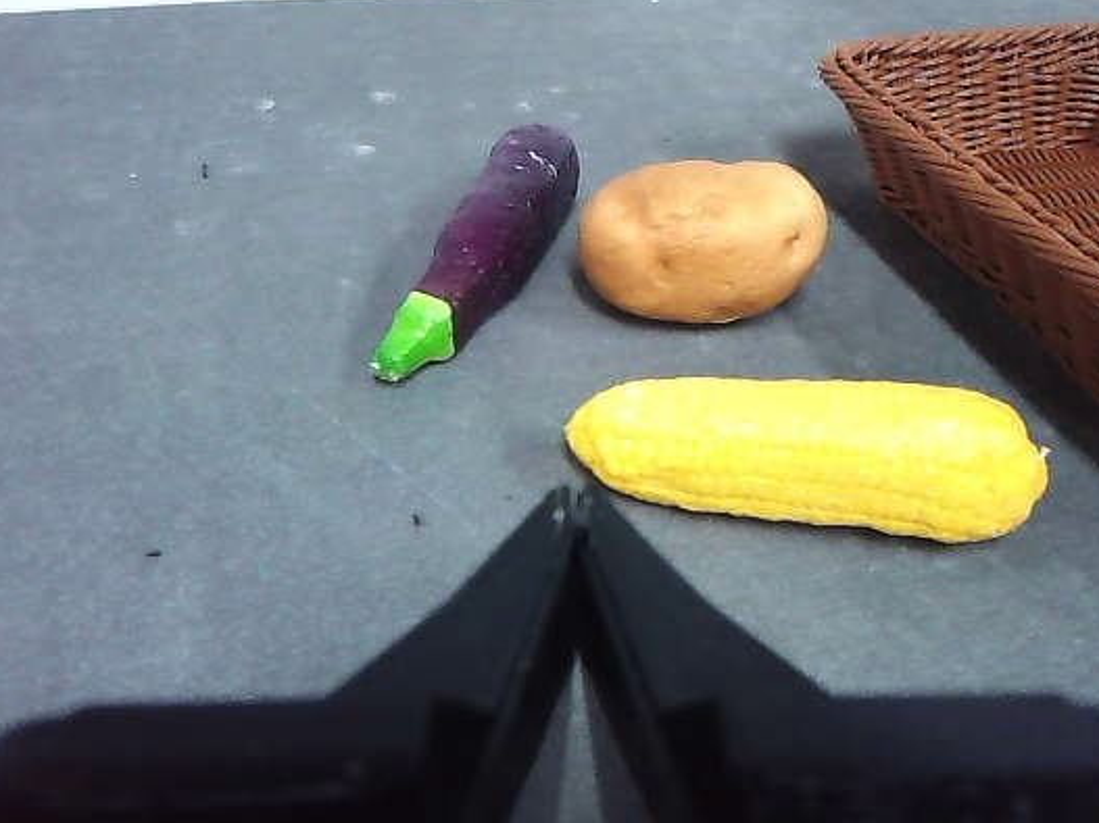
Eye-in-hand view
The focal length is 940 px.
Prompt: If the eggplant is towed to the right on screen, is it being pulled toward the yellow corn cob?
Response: Yes.

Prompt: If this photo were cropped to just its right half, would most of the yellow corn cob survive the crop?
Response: Yes.

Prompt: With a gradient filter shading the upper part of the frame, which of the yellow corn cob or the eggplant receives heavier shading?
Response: The eggplant.

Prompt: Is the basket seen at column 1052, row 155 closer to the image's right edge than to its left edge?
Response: Yes.

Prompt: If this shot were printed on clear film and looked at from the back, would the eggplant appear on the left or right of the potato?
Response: Right.

